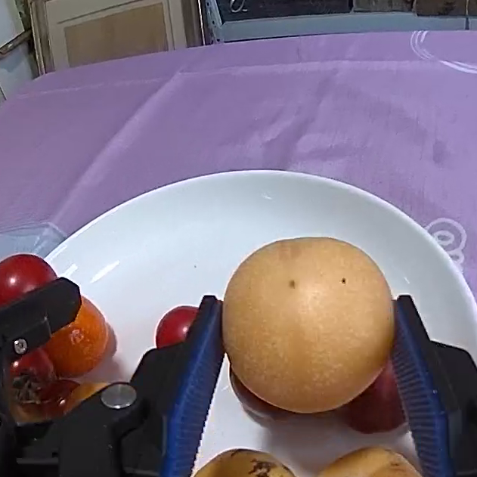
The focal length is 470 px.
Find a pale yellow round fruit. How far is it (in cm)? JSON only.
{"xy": [310, 325], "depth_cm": 10.3}
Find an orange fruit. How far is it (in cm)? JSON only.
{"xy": [83, 342], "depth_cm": 20.7}
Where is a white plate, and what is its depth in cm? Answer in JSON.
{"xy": [171, 246], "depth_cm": 27.7}
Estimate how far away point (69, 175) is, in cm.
39.7
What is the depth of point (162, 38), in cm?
119.9
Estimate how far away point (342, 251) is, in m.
0.115
